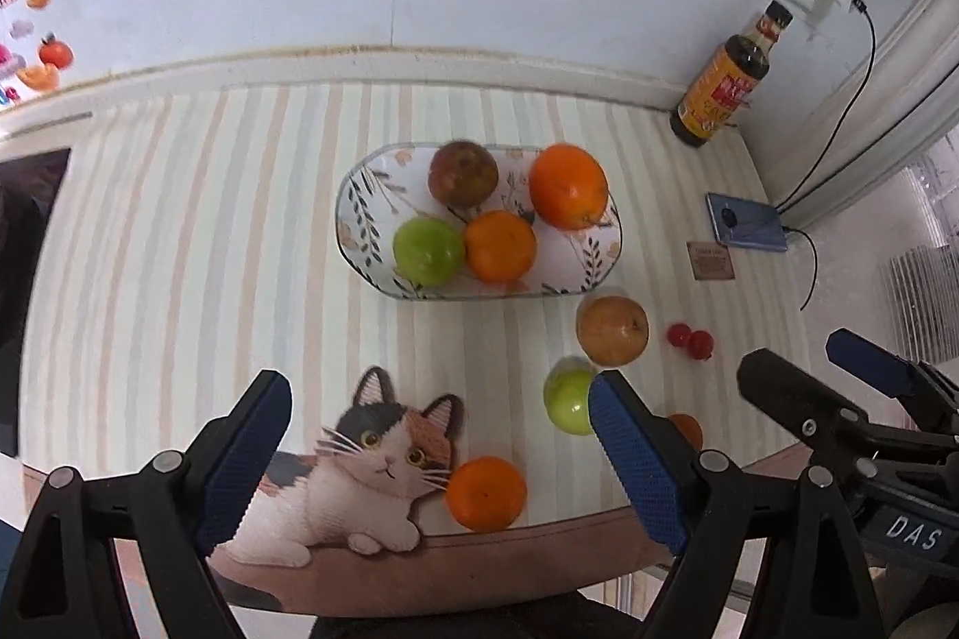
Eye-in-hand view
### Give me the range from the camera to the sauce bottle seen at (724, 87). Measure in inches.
15.5 in

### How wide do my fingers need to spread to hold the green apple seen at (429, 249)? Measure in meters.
0.059 m

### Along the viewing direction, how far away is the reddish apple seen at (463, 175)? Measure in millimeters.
359 mm

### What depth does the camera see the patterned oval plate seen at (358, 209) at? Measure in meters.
0.384 m

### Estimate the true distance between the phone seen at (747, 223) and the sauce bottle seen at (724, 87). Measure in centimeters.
18.5 cm

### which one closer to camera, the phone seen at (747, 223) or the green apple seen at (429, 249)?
the green apple

